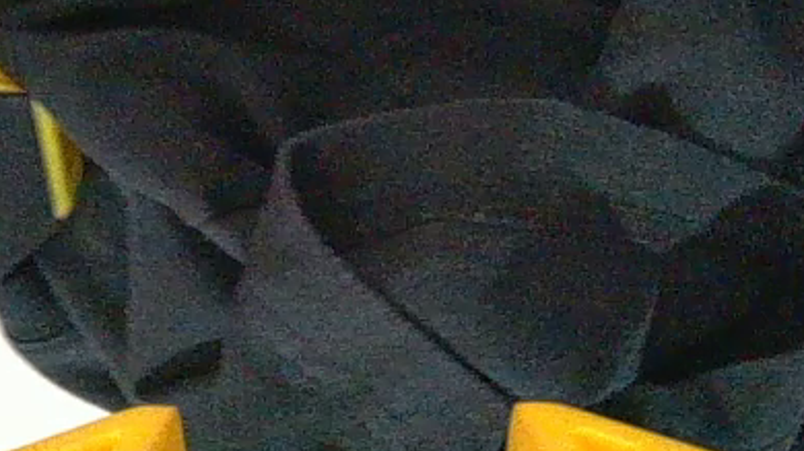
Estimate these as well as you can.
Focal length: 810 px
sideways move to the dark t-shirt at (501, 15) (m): right: 0.036
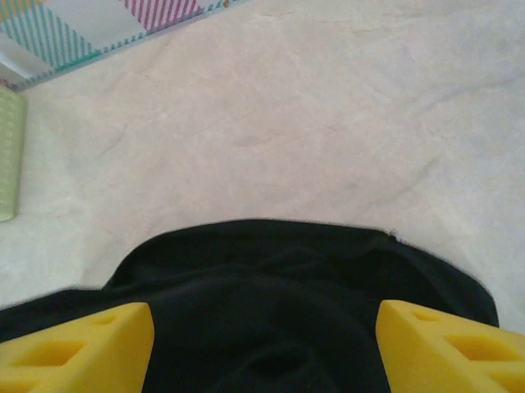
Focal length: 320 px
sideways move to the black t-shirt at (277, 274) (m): right: 0.014
